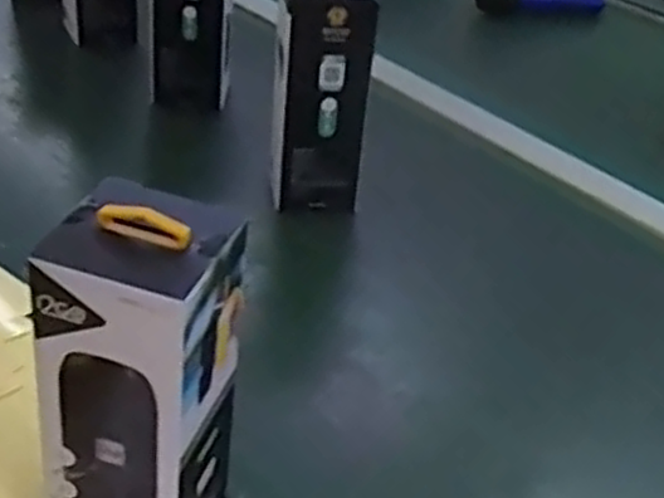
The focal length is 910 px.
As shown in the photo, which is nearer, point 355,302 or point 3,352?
point 3,352

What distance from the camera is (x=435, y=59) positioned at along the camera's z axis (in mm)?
1673

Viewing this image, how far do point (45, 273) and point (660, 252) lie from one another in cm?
70.9

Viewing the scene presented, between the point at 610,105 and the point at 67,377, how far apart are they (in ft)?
3.774

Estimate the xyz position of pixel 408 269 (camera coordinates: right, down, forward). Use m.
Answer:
(0.076, 0.021, 0.907)

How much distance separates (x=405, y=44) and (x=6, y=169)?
905mm

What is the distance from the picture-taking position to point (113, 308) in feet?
1.302

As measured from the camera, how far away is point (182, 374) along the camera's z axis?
1.358 feet

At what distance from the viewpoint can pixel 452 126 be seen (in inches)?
33.53

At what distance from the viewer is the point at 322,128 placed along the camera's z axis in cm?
80.5

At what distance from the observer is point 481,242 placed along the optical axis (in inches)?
36.31

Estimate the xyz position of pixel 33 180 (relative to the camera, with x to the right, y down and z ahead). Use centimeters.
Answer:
(-30.4, -7.0, 94.1)

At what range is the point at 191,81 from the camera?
3.269ft

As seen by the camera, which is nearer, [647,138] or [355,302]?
[355,302]

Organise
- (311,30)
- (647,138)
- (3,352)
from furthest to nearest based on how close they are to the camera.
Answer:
(647,138) > (311,30) > (3,352)

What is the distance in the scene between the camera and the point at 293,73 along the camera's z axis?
77.9cm

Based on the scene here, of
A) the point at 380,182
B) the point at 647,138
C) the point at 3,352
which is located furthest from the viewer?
the point at 647,138

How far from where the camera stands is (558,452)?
96.9cm

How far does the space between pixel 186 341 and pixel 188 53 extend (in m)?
0.625

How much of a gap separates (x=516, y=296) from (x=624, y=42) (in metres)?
0.600

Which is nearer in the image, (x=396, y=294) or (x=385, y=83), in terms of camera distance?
(x=385, y=83)

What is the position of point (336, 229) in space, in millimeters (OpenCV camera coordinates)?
(4, -18, 863)

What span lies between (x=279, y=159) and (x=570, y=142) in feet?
2.511
